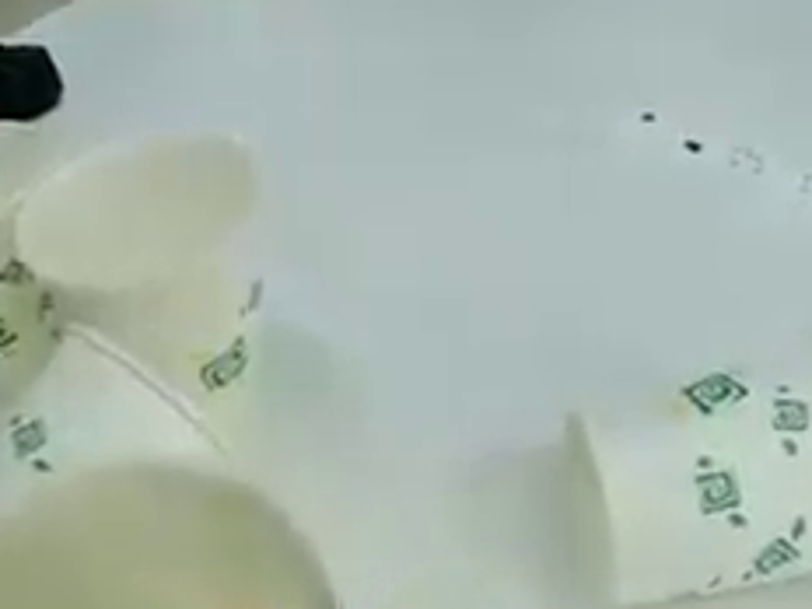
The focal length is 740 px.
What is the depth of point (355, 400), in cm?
25.0
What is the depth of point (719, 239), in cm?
29.9
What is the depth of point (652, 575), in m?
0.155
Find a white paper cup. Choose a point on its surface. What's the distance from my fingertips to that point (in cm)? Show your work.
Where the fingertips would meet: at (377, 571), depth ≈ 12.8 cm
White paper cup: at (138, 225), depth ≈ 20.1 cm
Forward = object depth - fingertip depth = 20.1 - 12.8 = 7.3 cm
Right of the fingertips ≈ -6.1 cm
Down from the fingertips ≈ -6.8 cm
Straight-line distance = sqrt(forward^2 + right^2 + down^2) = sqrt(7.3^2 + (-6.1)^2 + (-6.8)^2) = 11.7 cm
